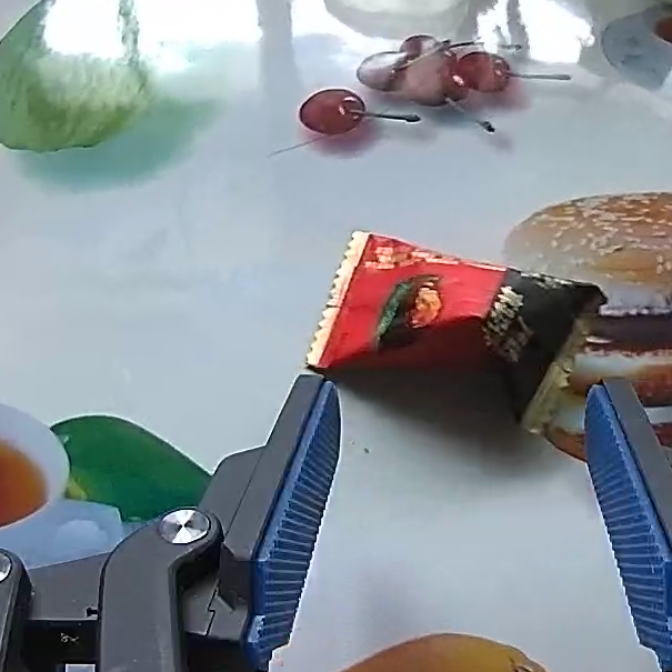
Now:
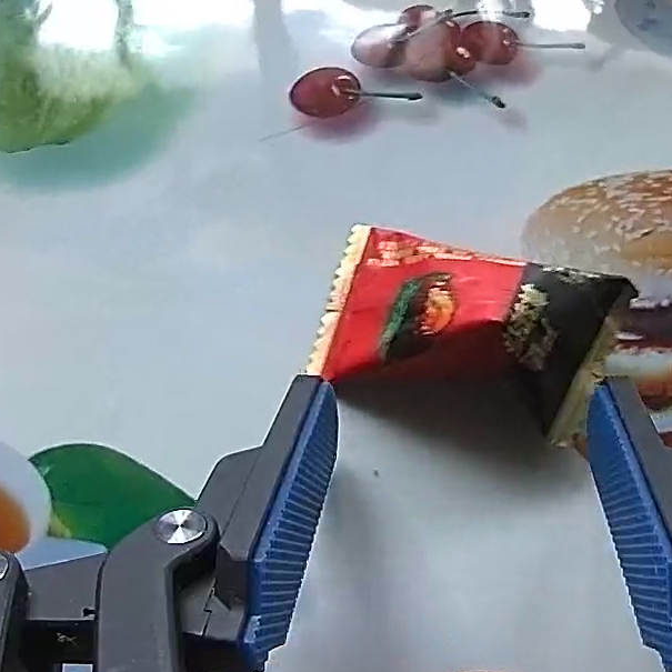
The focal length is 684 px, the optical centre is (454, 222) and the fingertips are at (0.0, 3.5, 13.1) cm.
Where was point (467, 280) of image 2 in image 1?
[454, 281]
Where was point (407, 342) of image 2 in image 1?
[398, 335]
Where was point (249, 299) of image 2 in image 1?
[257, 293]
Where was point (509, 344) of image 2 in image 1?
[488, 338]
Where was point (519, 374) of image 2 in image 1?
[496, 365]
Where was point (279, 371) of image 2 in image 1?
[281, 364]
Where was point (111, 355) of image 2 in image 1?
[130, 338]
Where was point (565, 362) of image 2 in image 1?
[539, 357]
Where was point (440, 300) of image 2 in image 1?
[429, 298]
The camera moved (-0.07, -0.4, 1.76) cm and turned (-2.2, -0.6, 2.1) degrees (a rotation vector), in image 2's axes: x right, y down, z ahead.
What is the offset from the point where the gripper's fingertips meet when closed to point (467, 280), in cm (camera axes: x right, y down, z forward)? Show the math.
Same point in image 1: (454, 281)
Lens distortion: small
With the camera's turn undone = (454, 281) rotated by (2.2, 0.6, -2.1) degrees = (463, 254)
Parallax in y = 254 - 280 = -26 px
Pixels from centre = 254 - 222 = 32 px
Depth = (focal length * move down - pixels from centre * move ahead) / parallax = (684 * (-0.4) - 32 * 1.76) / (-26) = (-273.6 - 56.32) / (-26) = -329.92 / (-26) = 12.7 cm
Right of the camera = (x - centre x) * depth / focal length = (467 - 454) * 12.7 / 684 = 0.2 cm
Down from the camera = (y - centre y) * depth / focal length = (280 - 222) * 12.7 / 684 = 1.1 cm
From the fingertips = (right, down, depth) - fingertips = (0.2, 1.1, 12.7) - (0.0, 3.5, 13.1) = (0.2, -2.4, -0.4) cm
Between the fingers? no
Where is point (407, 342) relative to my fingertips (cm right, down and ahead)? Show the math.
Same point in image 1: (398, 335)
Lens distortion: small
With the camera's turn undone = (398, 335) rotated by (2.2, 0.6, -2.1) degrees = (409, 310)
Parallax in y = 310 - 342 = -32 px
Pixels from centre = 310 - 222 = 88 px
Depth = (focal length * move down - pixels from centre * move ahead) / parallax = (684 * (-0.4) - 88 * 1.76) / (-32) = (-273.6 - 154.88) / (-32) = -428.48 / (-32) = 13.4 cm
Right of the camera = (x - centre x) * depth / focal length = (407 - 454) * 13.4 / 684 = -0.9 cm
Down from the camera = (y - centre y) * depth / focal length = (342 - 222) * 13.4 / 684 = 2.4 cm
From the fingertips = (right, down, depth) - fingertips = (-0.9, 2.4, 13.4) - (0.0, 3.5, 13.1) = (-0.9, -1.1, 0.3) cm
Between the fingers? maybe
